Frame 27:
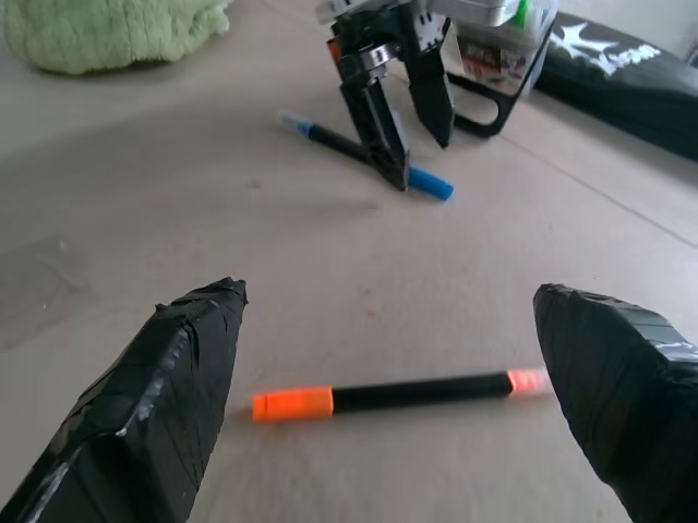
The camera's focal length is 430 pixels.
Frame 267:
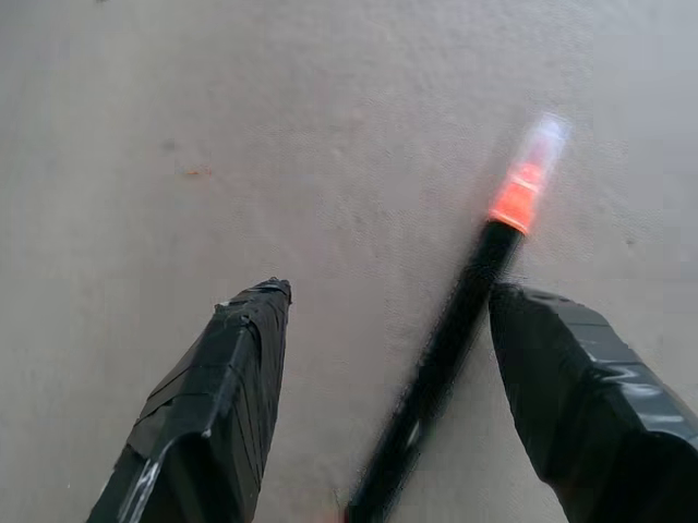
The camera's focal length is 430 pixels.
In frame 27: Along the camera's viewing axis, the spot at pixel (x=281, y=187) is 25.2 centimeters out.
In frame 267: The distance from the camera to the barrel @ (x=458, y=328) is 10.3 centimeters.
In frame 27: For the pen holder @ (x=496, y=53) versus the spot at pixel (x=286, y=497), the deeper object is the pen holder @ (x=496, y=53).
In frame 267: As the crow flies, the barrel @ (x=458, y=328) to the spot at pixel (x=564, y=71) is 7.3 centimeters.
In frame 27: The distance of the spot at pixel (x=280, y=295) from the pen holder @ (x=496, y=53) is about 23.1 centimeters.
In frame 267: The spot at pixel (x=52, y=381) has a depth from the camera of 11.8 centimeters.
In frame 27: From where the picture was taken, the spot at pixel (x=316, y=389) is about 16.8 centimeters away.
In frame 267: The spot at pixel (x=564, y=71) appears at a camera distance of 11.1 centimeters.
